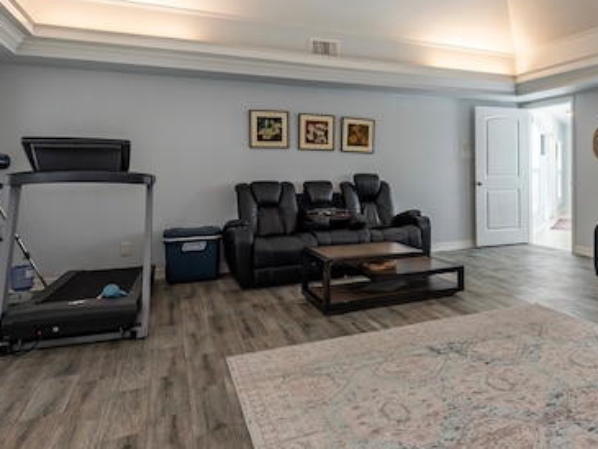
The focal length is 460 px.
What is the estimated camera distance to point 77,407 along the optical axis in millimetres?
2676

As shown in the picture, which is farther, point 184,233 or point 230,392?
point 184,233

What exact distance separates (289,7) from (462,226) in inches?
159

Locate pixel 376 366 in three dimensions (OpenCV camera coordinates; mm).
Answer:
(490, 859, 2831)

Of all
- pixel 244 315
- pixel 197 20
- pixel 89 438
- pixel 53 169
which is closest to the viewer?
pixel 89 438

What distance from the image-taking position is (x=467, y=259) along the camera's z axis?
19.5 feet

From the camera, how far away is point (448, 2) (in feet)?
17.4

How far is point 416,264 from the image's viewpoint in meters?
4.57

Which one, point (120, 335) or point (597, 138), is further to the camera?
point (597, 138)

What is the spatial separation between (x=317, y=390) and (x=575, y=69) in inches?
199

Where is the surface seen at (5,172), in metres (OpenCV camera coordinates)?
(-2.93, -0.56, 5.32)

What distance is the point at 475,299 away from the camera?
13.5 feet

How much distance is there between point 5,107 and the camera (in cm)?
524

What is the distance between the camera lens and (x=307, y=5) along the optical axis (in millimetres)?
5244

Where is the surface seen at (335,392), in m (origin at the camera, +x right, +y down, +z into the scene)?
(0.22, 0.89, 2.54)

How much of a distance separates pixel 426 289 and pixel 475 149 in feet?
10.7

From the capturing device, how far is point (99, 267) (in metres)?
5.60

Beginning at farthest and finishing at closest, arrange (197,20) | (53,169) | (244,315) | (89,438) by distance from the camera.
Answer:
(197,20)
(244,315)
(53,169)
(89,438)

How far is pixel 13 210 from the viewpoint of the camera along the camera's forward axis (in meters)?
3.52

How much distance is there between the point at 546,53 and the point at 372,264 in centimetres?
408

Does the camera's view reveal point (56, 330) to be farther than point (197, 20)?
No

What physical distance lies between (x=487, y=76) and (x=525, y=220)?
2464 mm

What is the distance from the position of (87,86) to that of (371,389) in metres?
4.58
